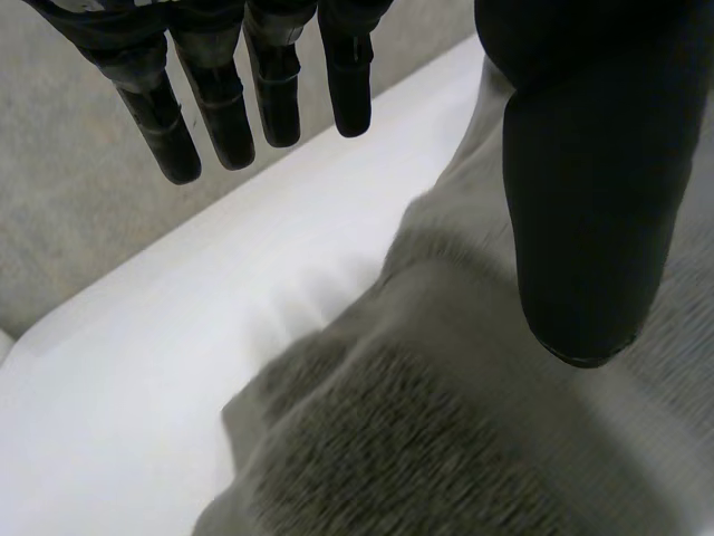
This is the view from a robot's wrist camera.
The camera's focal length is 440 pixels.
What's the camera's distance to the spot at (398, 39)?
64 centimetres.

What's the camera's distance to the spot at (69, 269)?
58 centimetres.

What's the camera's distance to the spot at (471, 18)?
68 centimetres.

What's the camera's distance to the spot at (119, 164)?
56 centimetres.

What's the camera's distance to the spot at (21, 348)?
52 centimetres.

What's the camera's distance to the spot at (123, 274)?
56 centimetres.

